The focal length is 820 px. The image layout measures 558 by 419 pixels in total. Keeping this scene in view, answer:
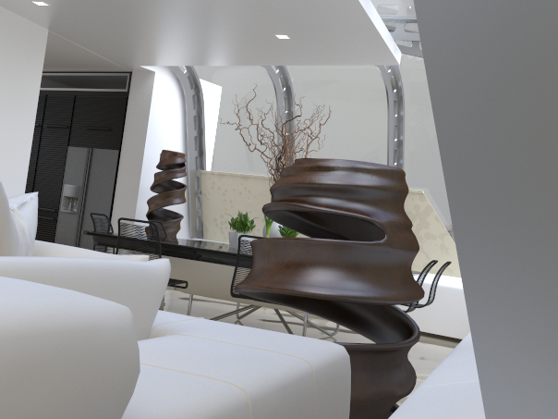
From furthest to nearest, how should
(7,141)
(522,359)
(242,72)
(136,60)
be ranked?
1. (242,72)
2. (136,60)
3. (7,141)
4. (522,359)

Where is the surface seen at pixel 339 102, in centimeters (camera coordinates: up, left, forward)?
(137, -77, 1057)

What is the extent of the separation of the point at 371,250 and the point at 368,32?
17.2 ft

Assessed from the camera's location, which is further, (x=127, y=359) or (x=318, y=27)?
(x=318, y=27)

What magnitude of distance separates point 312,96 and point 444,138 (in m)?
10.4

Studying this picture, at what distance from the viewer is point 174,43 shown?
29.6 ft

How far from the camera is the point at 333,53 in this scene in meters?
8.60

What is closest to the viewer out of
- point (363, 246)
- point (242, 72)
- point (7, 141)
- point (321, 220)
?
point (363, 246)

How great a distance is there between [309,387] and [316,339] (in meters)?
0.41

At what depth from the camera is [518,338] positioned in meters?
0.42

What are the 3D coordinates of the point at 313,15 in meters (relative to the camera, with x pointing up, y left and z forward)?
(1.71, -0.30, 7.23)

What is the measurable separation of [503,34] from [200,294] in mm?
6937

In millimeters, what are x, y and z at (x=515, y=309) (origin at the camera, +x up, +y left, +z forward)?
(-49, -117, 416)

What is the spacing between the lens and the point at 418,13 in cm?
44

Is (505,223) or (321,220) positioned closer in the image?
(505,223)

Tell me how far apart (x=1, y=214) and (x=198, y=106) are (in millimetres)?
10374

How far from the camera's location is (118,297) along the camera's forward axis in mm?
1704

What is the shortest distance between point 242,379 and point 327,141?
937cm

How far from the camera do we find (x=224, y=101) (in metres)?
11.5

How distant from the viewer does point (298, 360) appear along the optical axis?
187 centimetres

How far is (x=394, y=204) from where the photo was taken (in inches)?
111

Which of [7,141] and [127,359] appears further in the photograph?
[7,141]

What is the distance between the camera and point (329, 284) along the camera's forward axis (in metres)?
2.66
